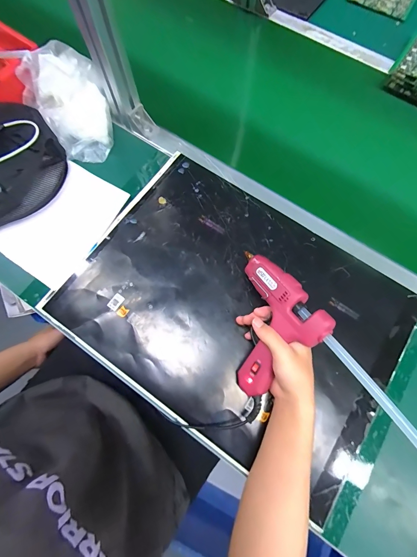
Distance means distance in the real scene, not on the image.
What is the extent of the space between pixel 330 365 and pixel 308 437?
124mm

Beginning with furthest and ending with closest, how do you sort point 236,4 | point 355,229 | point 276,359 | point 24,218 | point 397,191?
point 355,229 > point 397,191 > point 236,4 > point 24,218 > point 276,359

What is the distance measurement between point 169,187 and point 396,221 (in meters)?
0.88

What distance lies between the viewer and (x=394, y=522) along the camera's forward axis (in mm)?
371

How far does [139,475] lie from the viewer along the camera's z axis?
41.4 centimetres

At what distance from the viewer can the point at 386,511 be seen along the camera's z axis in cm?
37.5

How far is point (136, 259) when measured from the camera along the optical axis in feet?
1.56

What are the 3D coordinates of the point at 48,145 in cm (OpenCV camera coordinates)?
(-28.7, -24.0, 51.7)

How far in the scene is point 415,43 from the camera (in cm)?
56.2

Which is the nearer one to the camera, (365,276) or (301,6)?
(365,276)

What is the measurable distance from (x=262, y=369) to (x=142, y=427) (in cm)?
29.1

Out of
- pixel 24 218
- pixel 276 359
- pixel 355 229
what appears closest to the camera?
pixel 276 359

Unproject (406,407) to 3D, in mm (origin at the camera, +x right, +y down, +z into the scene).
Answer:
(283, 183, 406)

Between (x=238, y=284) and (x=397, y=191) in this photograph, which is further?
(x=397, y=191)

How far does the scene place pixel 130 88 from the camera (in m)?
0.49

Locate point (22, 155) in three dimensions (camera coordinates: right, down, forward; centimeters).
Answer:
(-33.3, -22.1, 51.9)

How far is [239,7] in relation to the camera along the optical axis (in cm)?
62.6

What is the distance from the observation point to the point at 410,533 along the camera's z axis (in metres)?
0.37

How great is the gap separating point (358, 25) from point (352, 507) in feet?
3.05

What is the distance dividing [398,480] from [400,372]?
0.452ft

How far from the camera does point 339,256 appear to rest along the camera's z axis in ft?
1.53

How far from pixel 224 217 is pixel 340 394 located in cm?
32.8

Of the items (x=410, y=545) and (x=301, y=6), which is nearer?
(x=410, y=545)
